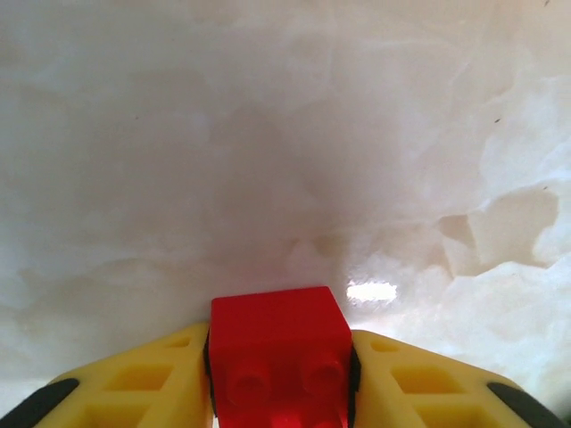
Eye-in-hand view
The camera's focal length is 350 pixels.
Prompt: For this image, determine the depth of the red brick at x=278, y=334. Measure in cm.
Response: approximately 7.6 cm

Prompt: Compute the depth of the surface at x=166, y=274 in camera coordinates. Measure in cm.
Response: approximately 8.7 cm

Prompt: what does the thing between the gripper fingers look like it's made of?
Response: It looks like plastic.

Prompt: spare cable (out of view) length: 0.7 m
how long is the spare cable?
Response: The spare cable is 0.7 m long.

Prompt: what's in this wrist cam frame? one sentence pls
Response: A yellow gripper with black tips holds a red studded brick over a glossy, cream-coloured marbled surface.

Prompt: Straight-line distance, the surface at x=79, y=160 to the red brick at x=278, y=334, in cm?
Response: approximately 5.7 cm

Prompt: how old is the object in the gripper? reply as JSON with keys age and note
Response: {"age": null, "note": "can't tell its age from a photo"}

